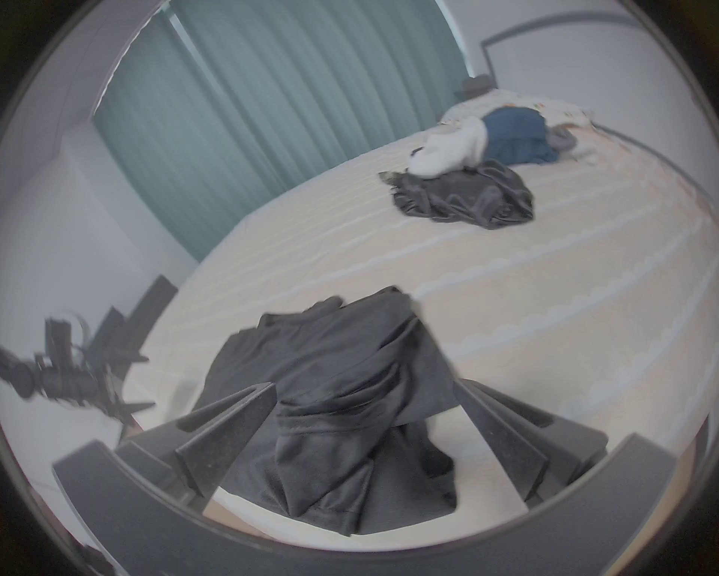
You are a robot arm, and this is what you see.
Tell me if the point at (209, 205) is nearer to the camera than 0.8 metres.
Nope.
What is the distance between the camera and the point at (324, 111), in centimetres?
It's about 107.5 centimetres away.
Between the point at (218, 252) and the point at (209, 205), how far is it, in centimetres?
Best guess: 111.6 centimetres.
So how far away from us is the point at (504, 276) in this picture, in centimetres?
It's about 17.3 centimetres away.
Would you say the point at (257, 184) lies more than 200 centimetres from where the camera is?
Nope.
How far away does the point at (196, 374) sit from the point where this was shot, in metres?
I'd say 0.281 metres.
